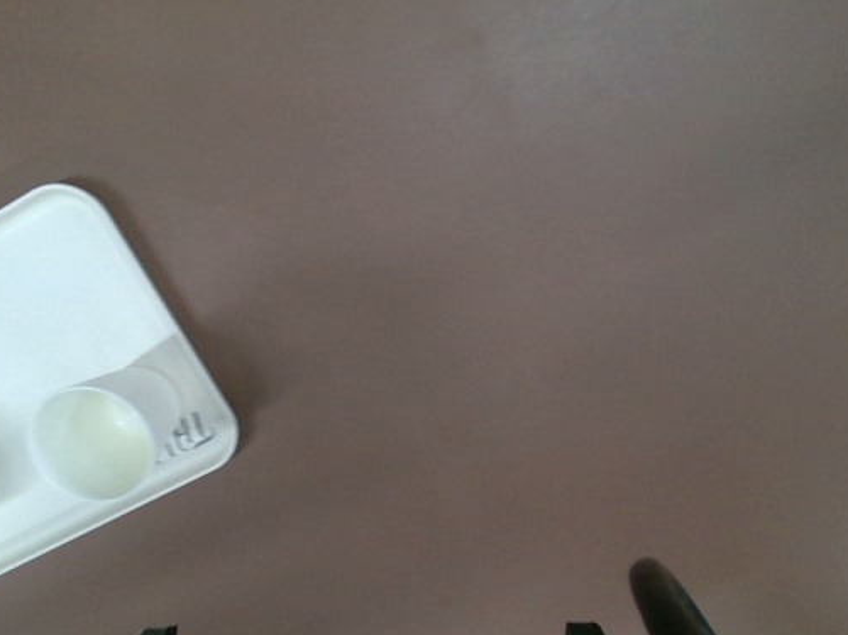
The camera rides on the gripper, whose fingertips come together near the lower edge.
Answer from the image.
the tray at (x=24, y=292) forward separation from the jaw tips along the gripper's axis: 30 centimeters
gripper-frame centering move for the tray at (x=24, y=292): left 26 centimeters / up 10 centimeters
